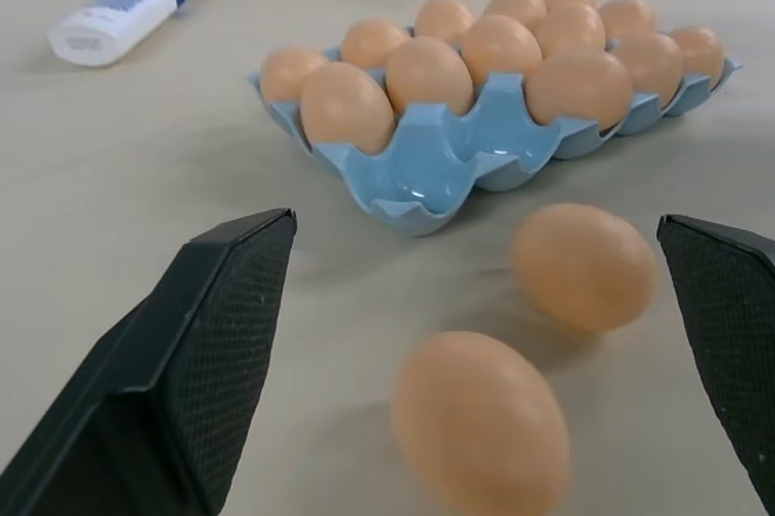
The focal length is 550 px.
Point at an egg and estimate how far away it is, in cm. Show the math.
Location: (478, 424)
Opposite edges: (406, 359), (561, 500)
Apparent size = sqrt((561 - 406)^2 + (500 - 359)^2) = 210 px
Physical size ≈ 4.9 cm
Distance = focal length * physical size / apparent size = 550 * 4.9 / 210 = 12.8 cm
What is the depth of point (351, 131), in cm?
22.4
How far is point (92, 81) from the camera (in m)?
0.35
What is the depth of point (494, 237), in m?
0.22
